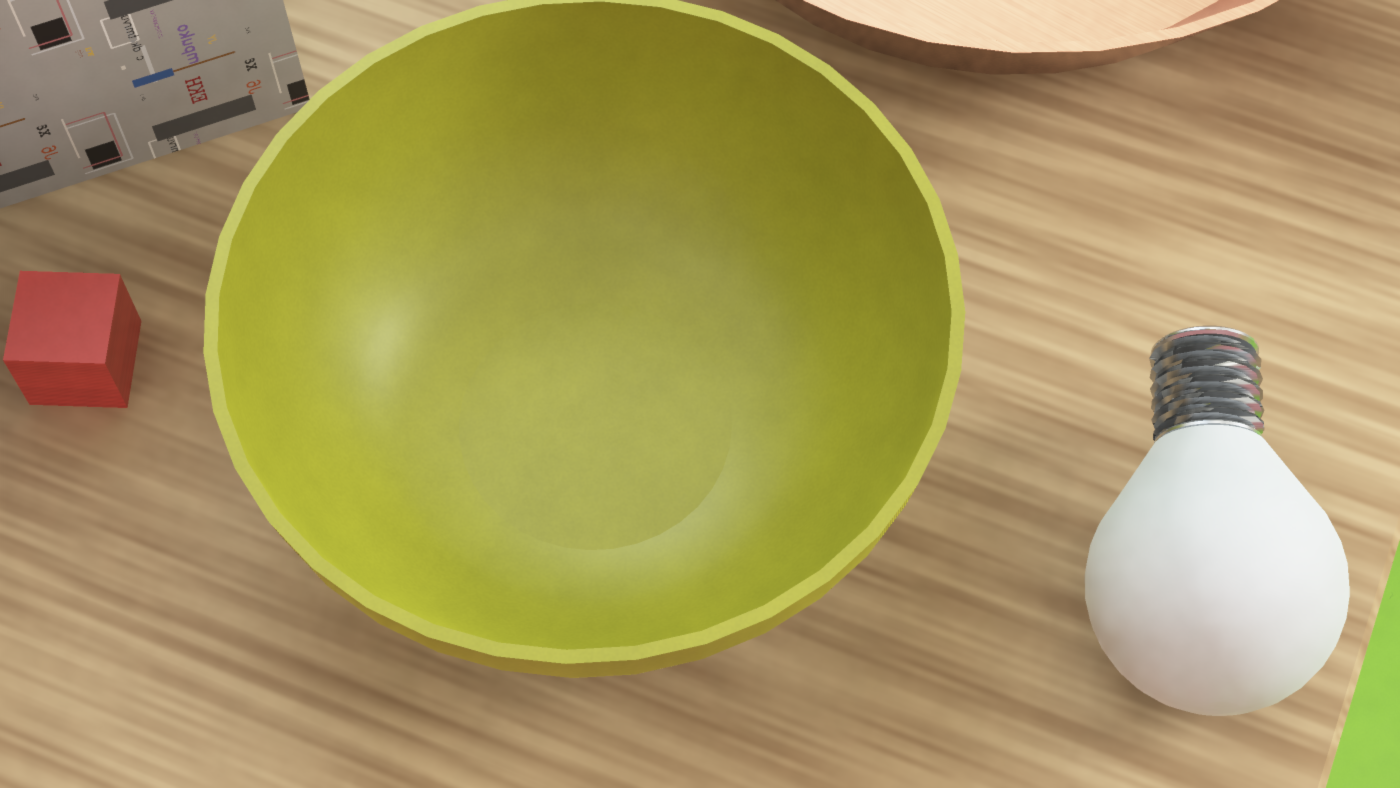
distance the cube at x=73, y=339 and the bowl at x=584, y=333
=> About 123 millimeters.
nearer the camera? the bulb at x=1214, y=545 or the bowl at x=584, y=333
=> That's the bulb.
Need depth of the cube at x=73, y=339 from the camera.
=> 546 millimeters, roughly.
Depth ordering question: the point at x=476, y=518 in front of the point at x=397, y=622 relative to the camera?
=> no
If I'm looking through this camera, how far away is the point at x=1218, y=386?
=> Approximately 525 millimeters.
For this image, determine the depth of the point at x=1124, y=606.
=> About 498 millimeters.
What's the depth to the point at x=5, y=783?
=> Maybe 523 millimeters.
